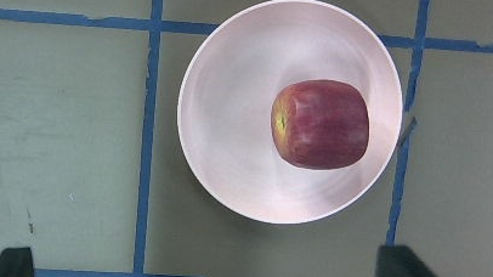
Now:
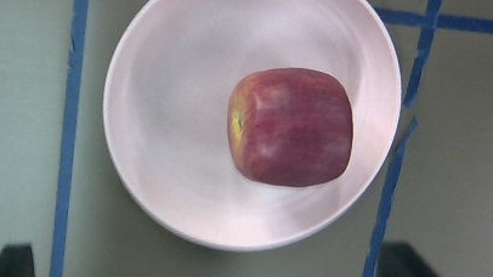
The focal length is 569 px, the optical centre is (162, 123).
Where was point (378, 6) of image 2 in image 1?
[379, 33]
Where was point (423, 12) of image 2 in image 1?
[412, 37]
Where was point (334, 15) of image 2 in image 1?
[346, 40]
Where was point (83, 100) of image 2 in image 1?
[157, 115]
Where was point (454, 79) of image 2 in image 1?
[442, 85]
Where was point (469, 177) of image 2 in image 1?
[462, 163]
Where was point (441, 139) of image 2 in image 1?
[437, 133]
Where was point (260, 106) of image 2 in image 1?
[298, 106]
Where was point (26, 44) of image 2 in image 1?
[114, 73]
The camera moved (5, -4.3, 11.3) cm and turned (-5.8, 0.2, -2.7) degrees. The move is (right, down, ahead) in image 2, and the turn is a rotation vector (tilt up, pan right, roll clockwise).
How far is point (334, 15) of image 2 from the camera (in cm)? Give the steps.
Match in image 1: (346, 40)
Lens distortion: small
Without the rotation = (346, 40) rotated by (5.8, -0.2, 2.7) degrees = (353, -11)
Parallax in y = -11 - 15 = -26 px
Pixels from centre = -11 - 123 = -134 px
Depth = (focal length * move down - pixels from centre * move ahead) / parallax = (569 * (-4.3) - (-134) * 11.3) / (-26) = (-2446.7 - (-1514.2)) / (-26) = -932.5 / (-26) = 35.9 cm
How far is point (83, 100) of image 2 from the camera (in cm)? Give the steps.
Match in image 1: (157, 115)
Lens distortion: small
Without the rotation = (157, 115) rotated by (5.8, -0.2, 2.7) degrees = (157, 57)
Parallax in x = 157 - 83 = 74 px
Pixels from centre = 157 - 162 = -5 px
Depth = (focal length * move right - pixels from centre * move ahead) / parallax = (569 * 5 - (-5) * 11.3) / 74 = (2845 - (-56.5)) / 74 = 2901.5 / 74 = 39.2 cm
